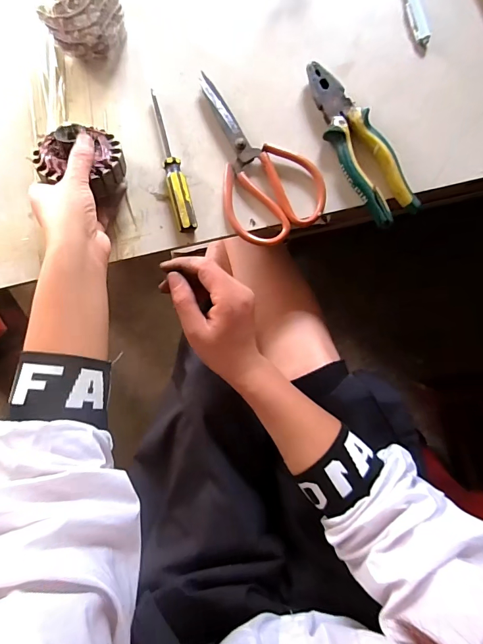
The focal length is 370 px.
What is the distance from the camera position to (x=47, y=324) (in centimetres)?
30.5

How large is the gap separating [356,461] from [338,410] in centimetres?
5.5

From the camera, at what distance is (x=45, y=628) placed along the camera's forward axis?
0.683 ft

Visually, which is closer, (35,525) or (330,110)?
(35,525)

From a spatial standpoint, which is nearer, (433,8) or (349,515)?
(349,515)

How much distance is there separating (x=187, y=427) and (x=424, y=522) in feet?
0.823

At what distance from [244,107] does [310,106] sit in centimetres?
7.5

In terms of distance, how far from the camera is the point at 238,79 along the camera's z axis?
42.6cm

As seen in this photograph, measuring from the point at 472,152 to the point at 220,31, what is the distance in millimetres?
315

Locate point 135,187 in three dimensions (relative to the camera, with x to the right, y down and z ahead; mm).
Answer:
(-123, -155, 430)

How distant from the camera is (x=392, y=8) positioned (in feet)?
1.363

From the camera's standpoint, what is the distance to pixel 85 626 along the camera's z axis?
0.724 feet

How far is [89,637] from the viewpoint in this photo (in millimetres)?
219

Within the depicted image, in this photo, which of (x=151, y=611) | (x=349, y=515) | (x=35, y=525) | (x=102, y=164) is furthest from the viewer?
(x=151, y=611)

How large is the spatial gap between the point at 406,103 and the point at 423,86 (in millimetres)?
25

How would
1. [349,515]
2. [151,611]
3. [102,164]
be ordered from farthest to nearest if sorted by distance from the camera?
[151,611], [102,164], [349,515]

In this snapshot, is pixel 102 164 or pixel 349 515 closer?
pixel 349 515

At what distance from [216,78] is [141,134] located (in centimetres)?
10.7

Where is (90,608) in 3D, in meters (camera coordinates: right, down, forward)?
(-0.093, 0.176, 0.229)

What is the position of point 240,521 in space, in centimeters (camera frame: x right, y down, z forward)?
(-0.1, 21.4, 39.9)

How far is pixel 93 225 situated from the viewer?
0.340 meters

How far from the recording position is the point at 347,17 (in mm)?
422

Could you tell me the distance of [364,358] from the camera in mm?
846
